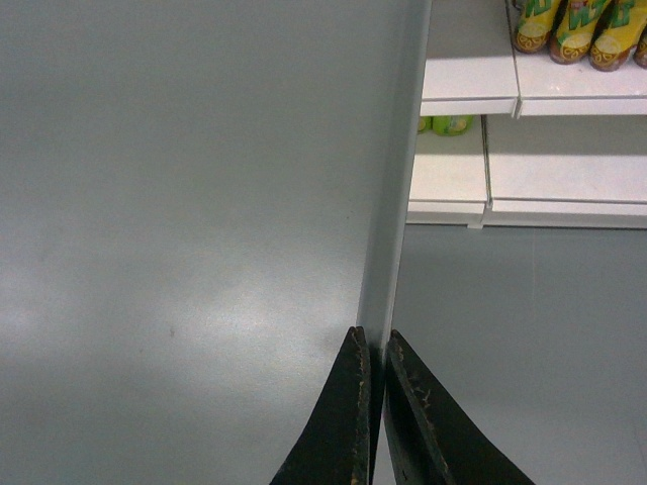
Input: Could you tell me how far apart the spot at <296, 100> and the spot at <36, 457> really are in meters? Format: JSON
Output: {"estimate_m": 0.131}
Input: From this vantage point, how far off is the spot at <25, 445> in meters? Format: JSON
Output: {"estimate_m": 0.116}
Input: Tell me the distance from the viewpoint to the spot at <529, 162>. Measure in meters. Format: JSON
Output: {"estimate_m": 0.905}
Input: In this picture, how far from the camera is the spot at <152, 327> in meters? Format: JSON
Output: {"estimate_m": 0.115}
